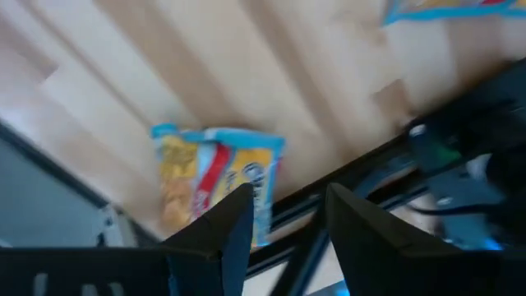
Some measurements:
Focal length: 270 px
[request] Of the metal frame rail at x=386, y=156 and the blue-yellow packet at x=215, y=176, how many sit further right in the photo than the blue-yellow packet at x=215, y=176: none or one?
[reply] one
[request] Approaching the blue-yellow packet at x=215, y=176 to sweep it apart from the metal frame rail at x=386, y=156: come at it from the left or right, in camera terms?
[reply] right
